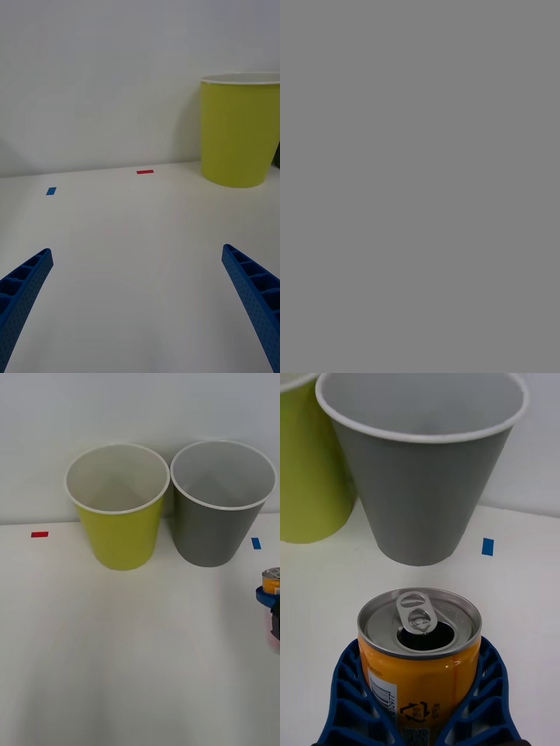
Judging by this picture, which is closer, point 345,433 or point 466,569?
point 345,433

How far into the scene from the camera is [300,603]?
0.336 m

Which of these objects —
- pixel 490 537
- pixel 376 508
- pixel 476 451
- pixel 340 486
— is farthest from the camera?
pixel 490 537

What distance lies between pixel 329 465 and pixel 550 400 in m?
0.311

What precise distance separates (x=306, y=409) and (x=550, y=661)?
1.388 feet

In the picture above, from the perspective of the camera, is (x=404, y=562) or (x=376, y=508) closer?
(x=376, y=508)

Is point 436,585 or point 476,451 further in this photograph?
point 436,585

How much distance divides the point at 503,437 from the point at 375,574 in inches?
10.01

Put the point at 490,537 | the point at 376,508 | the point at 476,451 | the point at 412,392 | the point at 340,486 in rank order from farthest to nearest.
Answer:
the point at 490,537
the point at 340,486
the point at 412,392
the point at 376,508
the point at 476,451

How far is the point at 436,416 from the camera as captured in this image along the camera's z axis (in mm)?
326

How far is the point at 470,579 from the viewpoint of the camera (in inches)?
14.52

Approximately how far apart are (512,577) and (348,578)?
264 millimetres

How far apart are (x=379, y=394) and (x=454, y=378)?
9.8 centimetres

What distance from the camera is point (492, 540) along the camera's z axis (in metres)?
0.413

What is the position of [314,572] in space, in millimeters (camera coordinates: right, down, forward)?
(-165, 18, 365)

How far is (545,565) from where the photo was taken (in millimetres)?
387

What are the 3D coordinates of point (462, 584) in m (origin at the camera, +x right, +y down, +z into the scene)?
(0.072, 0.036, 0.364)

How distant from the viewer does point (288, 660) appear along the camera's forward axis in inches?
11.57

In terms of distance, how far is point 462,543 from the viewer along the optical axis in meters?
0.407

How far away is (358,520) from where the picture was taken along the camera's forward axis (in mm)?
427

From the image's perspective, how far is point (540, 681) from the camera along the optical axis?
11.51 inches

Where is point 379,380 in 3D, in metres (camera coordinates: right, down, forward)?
(-0.047, -0.226, 0.283)

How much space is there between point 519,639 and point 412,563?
0.192m
